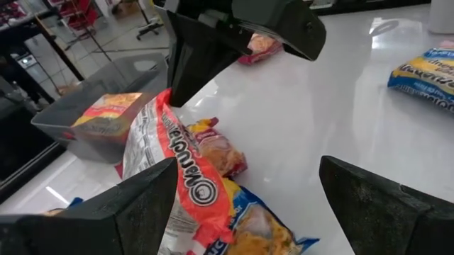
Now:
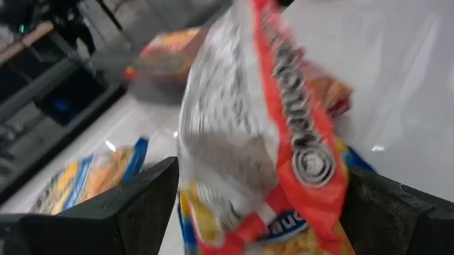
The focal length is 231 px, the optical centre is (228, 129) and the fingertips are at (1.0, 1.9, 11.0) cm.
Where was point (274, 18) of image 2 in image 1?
[169, 115]
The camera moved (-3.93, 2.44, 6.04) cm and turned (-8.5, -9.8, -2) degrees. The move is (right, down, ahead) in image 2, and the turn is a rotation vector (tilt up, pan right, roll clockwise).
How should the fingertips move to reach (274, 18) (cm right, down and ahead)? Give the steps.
Same point in image 1: (169, 115)
Lens distortion: small
Without the rotation = (169, 115) rotated by (8.5, 9.8, 2) degrees = (210, 79)
Disparity in x = 210 − 274 = -64 px
Pixels from centre = 210 − 228 = -18 px
Depth = (focal length × move right − pixels from centre × move ahead) / disparity = (231 × (-3.93) − (-18) × 6.04) / (-64) = (-907.83 − (-108.72)) / (-64) = -799.11 / (-64) = 12.5 cm
Right of the camera = (x − centre x) × depth / focal length = (274 − 228) × 12.5 / 231 = 2.5 cm
Down from the camera = (y − centre y) × depth / focal length = (18 − 129) × 12.5 / 231 = -6.0 cm
From the fingertips = (right, down, depth) − fingertips = (2.5, -6.0, 12.5) − (1.0, 1.9, 11.0) = (1.5, -7.9, 1.5) cm
Would closing now pinch that exact spot? no
